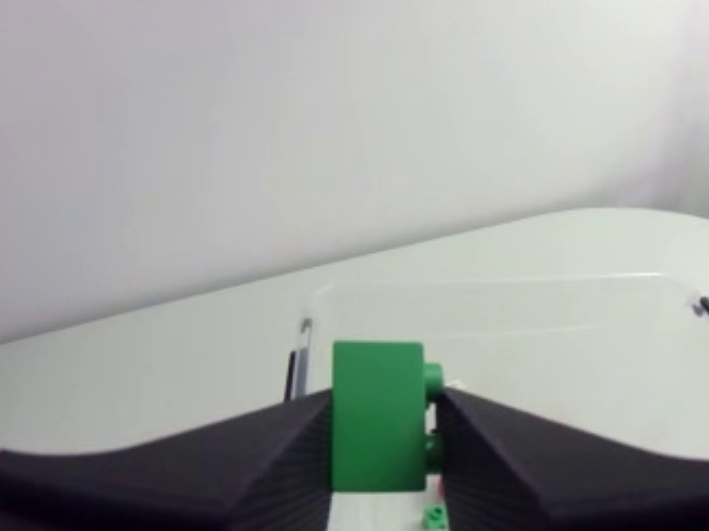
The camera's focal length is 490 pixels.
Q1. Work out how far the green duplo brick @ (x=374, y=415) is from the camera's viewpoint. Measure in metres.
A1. 0.098m

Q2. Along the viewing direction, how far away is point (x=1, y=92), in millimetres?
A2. 405mm

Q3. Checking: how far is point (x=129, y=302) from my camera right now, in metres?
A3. 0.599m

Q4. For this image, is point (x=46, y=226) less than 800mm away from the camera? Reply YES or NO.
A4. YES

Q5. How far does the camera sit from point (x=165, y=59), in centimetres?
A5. 47.0cm

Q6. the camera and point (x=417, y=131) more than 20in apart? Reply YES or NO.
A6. YES

